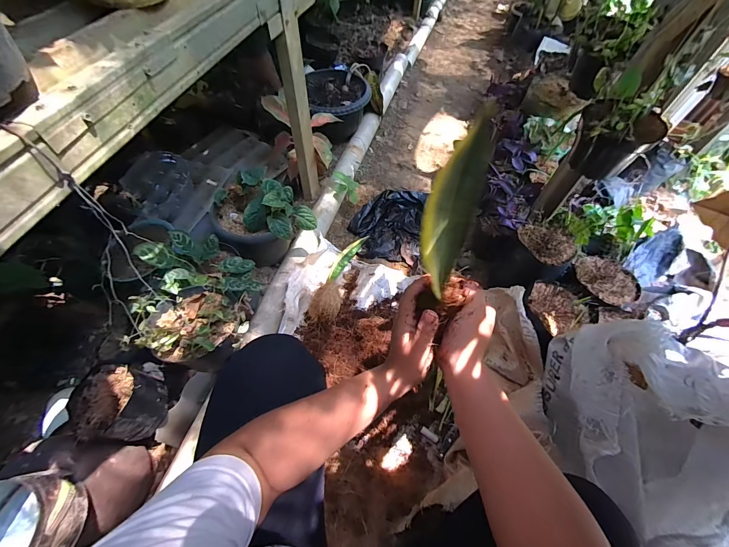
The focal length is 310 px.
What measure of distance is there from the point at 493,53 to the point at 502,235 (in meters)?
1.95

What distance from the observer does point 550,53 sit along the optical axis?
209.1cm

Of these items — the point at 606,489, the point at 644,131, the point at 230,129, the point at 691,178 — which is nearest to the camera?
the point at 606,489

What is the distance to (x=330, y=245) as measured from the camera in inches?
43.41

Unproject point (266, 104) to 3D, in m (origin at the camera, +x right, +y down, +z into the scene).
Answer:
(-0.327, -0.562, 1.047)

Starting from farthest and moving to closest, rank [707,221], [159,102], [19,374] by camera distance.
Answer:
1. [707,221]
2. [19,374]
3. [159,102]

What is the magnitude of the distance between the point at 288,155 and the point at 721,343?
1.45 m

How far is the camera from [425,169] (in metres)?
1.50

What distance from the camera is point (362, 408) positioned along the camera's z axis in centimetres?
38.2

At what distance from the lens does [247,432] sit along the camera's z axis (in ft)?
1.24

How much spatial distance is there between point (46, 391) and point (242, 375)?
2.421 ft

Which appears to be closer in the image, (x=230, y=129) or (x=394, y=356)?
(x=394, y=356)

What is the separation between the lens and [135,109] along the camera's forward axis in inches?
17.42

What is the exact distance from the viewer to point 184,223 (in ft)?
3.52

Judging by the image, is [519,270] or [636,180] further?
[636,180]

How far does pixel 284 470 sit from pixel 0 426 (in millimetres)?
894

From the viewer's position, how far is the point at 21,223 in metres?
0.35

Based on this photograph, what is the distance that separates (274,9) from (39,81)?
508mm

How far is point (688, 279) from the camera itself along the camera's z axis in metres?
1.18

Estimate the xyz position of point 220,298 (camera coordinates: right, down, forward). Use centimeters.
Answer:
(-31.7, 5.5, 69.2)

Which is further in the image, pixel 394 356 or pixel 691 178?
pixel 691 178

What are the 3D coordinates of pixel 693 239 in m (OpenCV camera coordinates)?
(1.354, -0.138, 1.292)

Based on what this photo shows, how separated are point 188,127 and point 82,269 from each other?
0.65 meters
